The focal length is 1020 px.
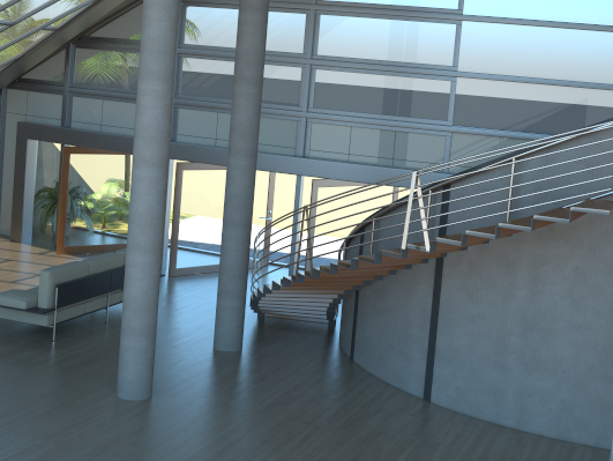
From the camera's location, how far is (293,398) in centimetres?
1180

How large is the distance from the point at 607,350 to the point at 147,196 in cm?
513

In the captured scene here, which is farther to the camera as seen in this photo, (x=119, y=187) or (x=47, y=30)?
(x=119, y=187)

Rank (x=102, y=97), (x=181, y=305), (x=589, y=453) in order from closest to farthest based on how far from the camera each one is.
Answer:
(x=589, y=453), (x=181, y=305), (x=102, y=97)

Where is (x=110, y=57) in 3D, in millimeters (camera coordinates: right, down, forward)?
(-3541, -3136, 18596)

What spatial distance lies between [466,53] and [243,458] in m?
8.43

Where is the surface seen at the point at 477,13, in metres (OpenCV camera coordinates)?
(2.70, -3.43, 15.87)

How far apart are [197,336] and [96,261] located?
1.71 meters

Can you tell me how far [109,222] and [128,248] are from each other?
8.53 m

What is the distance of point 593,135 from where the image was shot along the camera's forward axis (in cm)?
1050

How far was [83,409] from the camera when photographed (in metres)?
11.0

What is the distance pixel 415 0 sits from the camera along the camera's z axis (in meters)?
16.1

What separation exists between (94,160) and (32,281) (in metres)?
3.22

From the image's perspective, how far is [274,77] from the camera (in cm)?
1715

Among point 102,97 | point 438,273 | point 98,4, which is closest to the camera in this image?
point 438,273

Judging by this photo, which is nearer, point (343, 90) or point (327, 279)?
point (327, 279)

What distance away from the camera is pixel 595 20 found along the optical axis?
608 inches

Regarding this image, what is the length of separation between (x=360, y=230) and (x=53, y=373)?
163 inches

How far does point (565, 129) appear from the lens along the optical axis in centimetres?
1577

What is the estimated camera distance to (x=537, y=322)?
36.1ft

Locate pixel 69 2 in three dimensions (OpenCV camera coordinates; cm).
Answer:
(-387, -373, 1682)

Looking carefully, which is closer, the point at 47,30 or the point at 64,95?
the point at 47,30

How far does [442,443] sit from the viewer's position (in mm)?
10686
